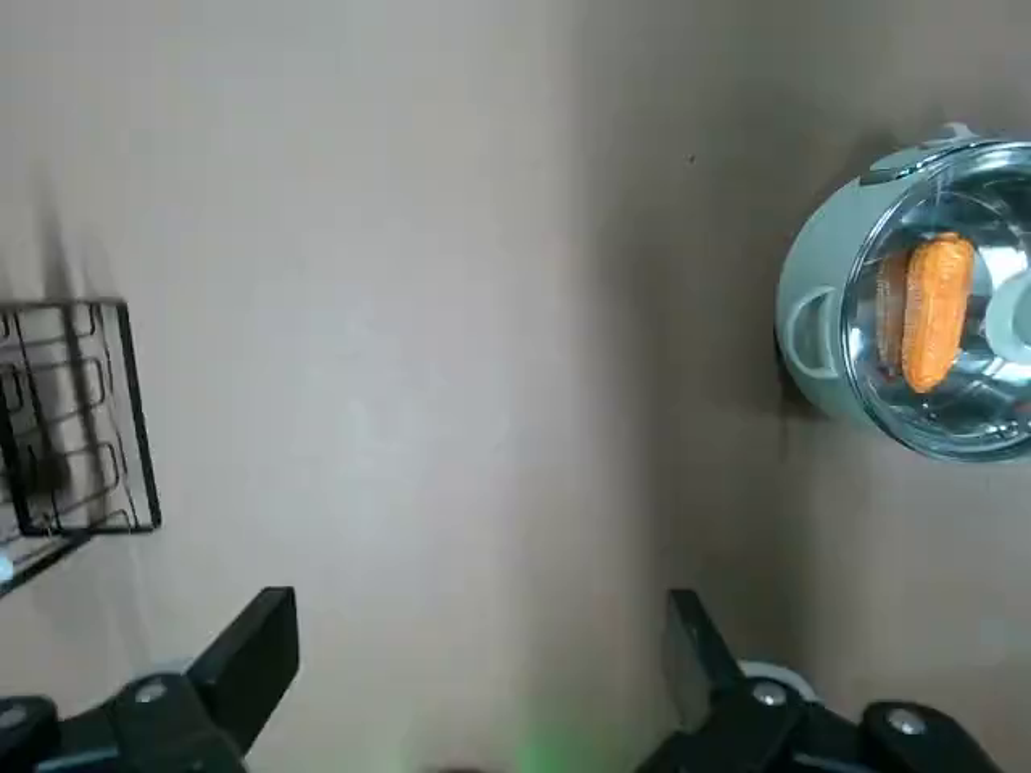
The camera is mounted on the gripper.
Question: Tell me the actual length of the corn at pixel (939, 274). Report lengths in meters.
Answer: close to 0.129 m

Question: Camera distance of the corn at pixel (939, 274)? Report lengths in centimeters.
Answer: About 50.5 cm from the camera.

